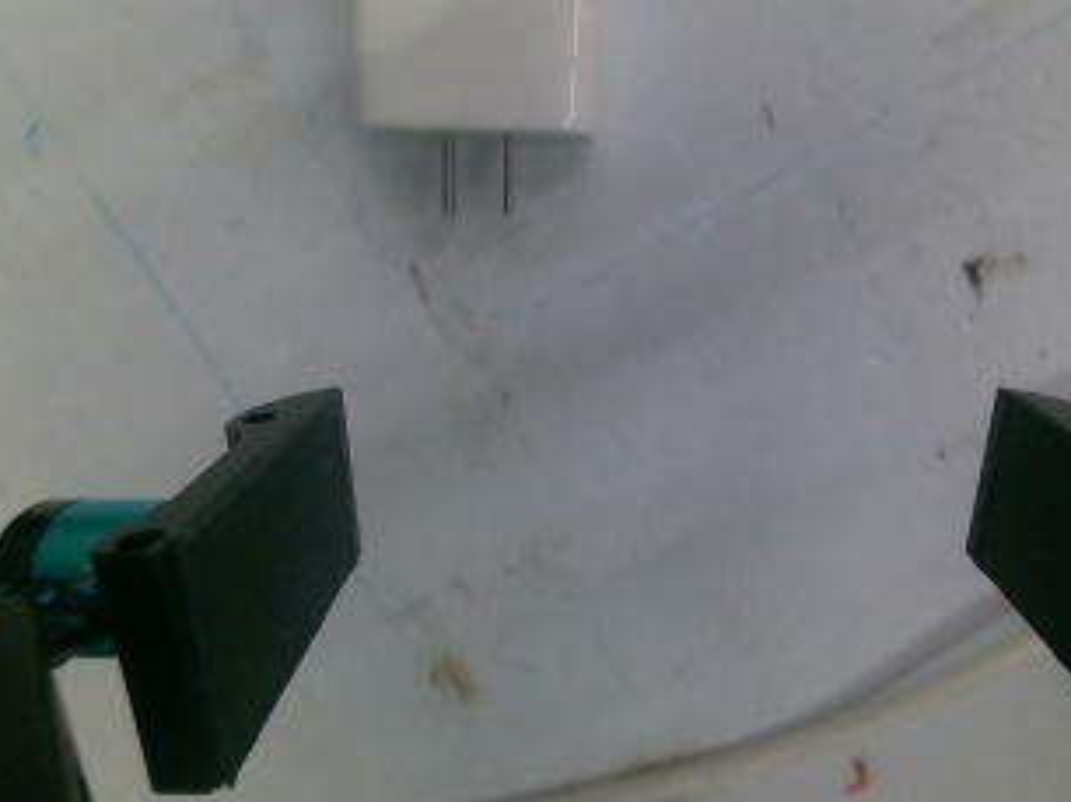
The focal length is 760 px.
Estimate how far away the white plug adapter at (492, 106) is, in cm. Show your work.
Physical size ~ 4.8 cm
Opposite edges: (362, 106), (589, 106)
Size in the image = 589 - 362 = 227 px
Distance = focal length * physical size / size in the image = 760 * 4.8 / 227 = 16.1 cm
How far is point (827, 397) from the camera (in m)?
0.177
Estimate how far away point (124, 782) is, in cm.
22.0
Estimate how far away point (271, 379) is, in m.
0.185
